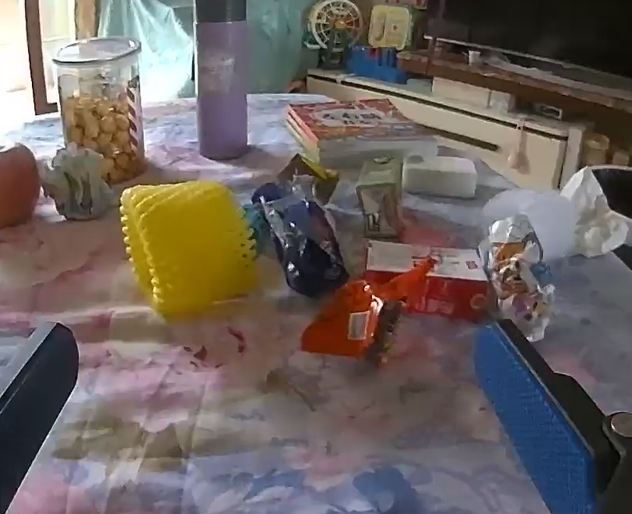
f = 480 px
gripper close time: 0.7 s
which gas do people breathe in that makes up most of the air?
nitrogen

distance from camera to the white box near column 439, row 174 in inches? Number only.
18.9

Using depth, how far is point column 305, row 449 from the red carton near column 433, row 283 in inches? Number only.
5.5

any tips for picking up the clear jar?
grip it gently but firmly around the sides and keep it upright, since it may be breakable.

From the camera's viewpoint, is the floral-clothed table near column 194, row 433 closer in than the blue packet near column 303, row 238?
yes

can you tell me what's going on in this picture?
a gripper is reaching over a table with a floral cloth that's cluttered with wrappers, small boxes, a jar, a bottle and some books, with a tv stand in the background.

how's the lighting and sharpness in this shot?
it's lit by daylight with a bright patch at the upper left, and the image looks a bit soft.

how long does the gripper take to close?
0.7 s

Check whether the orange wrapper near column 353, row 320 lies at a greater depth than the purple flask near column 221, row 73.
no

